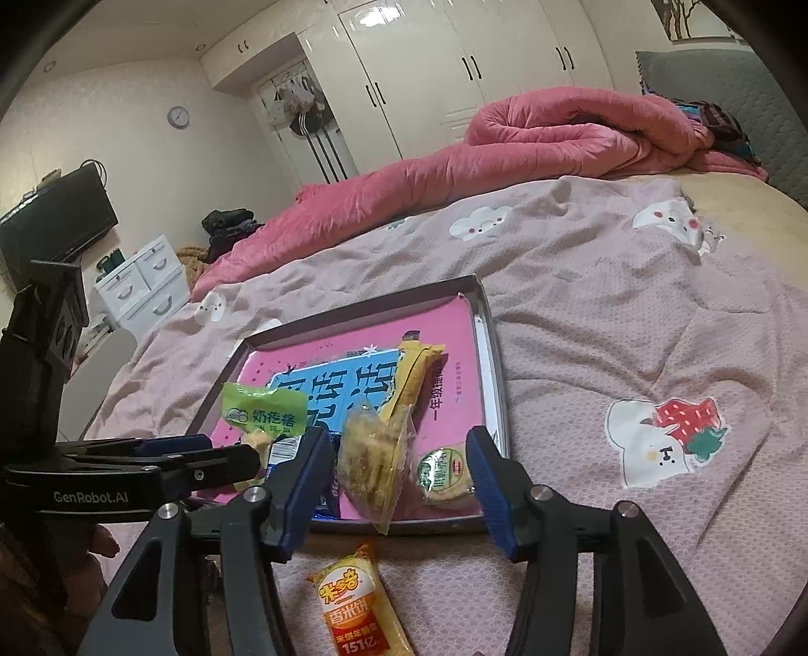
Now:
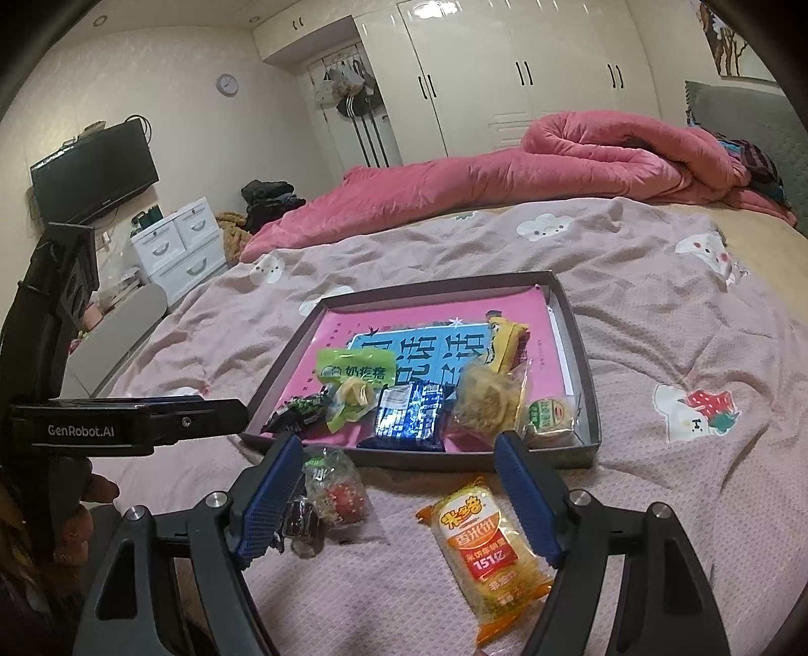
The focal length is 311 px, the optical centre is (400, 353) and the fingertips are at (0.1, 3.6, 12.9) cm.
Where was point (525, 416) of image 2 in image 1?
[410, 477]
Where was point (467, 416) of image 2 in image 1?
[343, 477]
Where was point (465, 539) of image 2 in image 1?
[339, 617]
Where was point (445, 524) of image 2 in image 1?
[322, 597]
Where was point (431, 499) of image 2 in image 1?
[325, 562]
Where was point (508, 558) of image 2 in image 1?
[378, 646]
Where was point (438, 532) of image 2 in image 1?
[320, 603]
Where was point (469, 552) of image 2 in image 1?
[341, 633]
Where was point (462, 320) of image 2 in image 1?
[377, 347]
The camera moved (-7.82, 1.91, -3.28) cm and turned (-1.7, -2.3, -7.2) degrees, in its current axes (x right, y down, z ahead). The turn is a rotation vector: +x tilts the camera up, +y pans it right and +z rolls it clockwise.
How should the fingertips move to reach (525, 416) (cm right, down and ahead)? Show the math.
In image 1: (410, 477)
Lens distortion: too large to triangulate
Estimated depth ≈ 18.4 cm
Right of the camera ≈ 8.0 cm
Down from the camera ≈ 4.0 cm
From the fingertips = (right, down, depth) − fingertips = (8.0, 4.0, 18.4) − (0.1, 3.6, 12.9) = (7.9, 0.4, 5.5) cm
Between the fingers? no
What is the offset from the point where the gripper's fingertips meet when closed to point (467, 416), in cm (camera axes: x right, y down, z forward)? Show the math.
In image 1: (343, 477)
Lens distortion: small
Corrected for the turn = (343, 477) rotated by (1.7, 2.3, 7.2) degrees = (342, 458)
Disparity in x = 342 − 467 = -125 px
Pixels from centre = 342 − 400 = -58 px
Depth = (focal length × move right − pixels from centre × move ahead) ÷ disparity = (311 × (-7.82) − (-58) × (-3.28)) ÷ (-125) = (-2432.02 − 190.24) ÷ (-125) = -2622.26 ÷ (-125) = 21.0 cm
Right of the camera ≈ 4.7 cm
Down from the camera ≈ 4.4 cm
From the fingertips = (right, down, depth) − fingertips = (4.7, 4.4, 21.0) − (0.1, 3.6, 12.9) = (4.6, 0.8, 8.1) cm
Between the fingers? no
